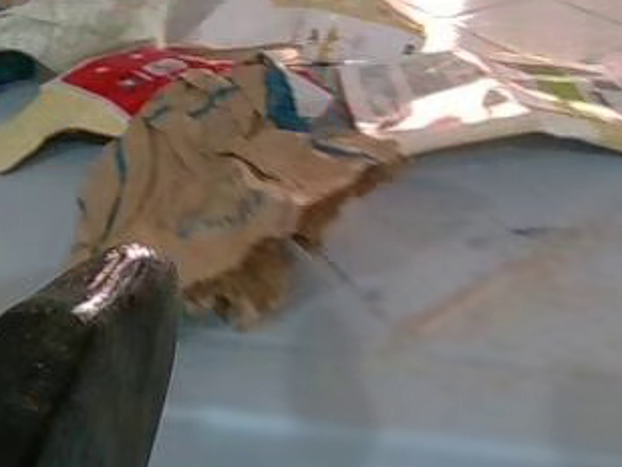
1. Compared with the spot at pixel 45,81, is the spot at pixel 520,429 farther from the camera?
No.
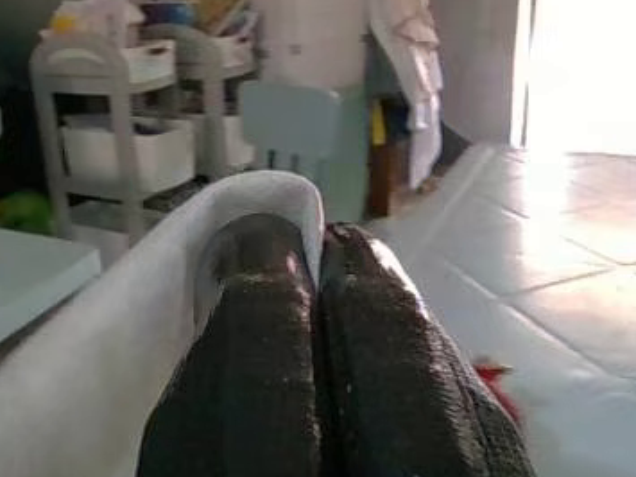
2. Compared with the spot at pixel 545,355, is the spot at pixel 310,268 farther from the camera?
No.
